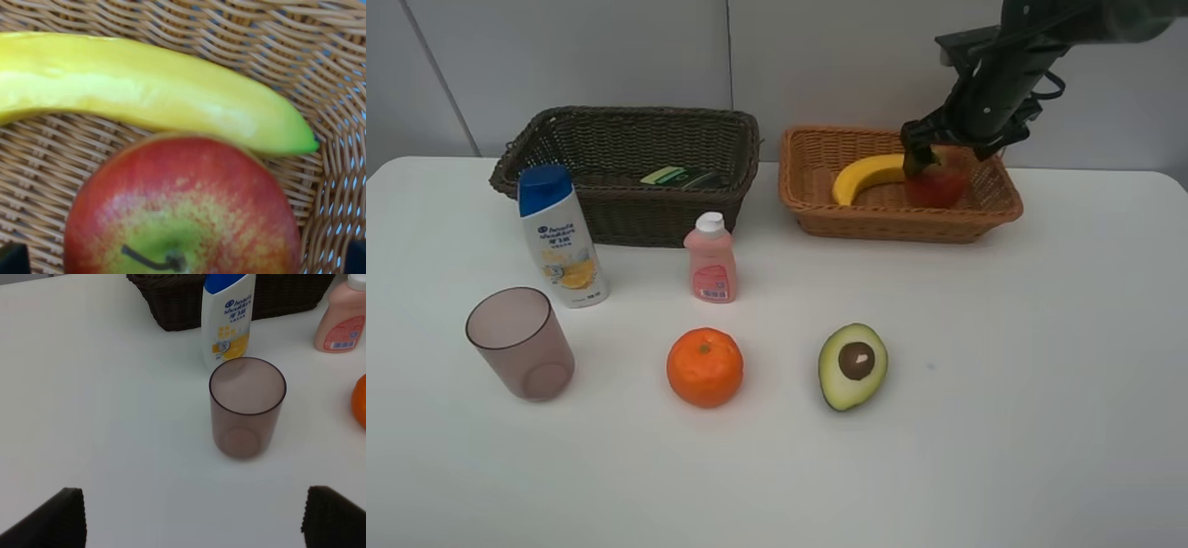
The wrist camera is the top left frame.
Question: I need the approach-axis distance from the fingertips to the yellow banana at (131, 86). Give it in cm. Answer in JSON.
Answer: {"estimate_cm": 5.4}

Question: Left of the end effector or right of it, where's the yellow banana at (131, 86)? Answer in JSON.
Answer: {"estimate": "left"}

